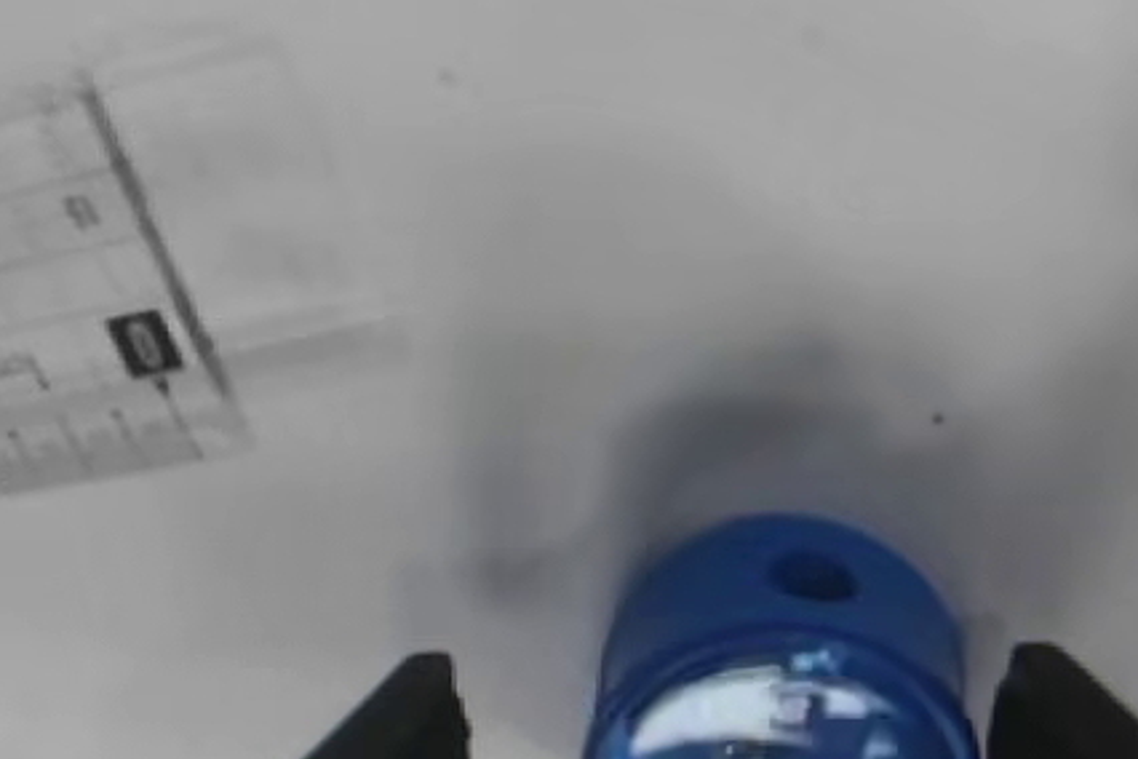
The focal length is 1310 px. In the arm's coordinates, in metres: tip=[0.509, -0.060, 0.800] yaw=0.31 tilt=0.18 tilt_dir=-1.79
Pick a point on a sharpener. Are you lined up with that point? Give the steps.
Sharpener: at (781, 738)
Where the gripper would land: (720, 691)
Gap right in the image ≈ 0.006 m
Gap up in the image ≈ 0.001 m
Image right, in the arm's axes = (cos(yaw), sin(yaw)) = (cos(0.31), sin(0.31)) = (0.952, 0.305)
Image up, in the arm's axes = (-sin(yaw), cos(yaw)) = (-0.305, 0.952)
Move = gap right · image right + gap up · image up = 0.006 · (0.952, 0.305) + 0.001 · (-0.305, 0.952) = (0.005, 0.003) m
Goal = tip + move = (0.509, -0.060) + (0.005, 0.003) = (0.514, -0.057) m
Distance to move = √(0.005² + 0.003²) = 0.006 m
Lined up (within 0.02 m)? 0.006 < 0.02, so yes
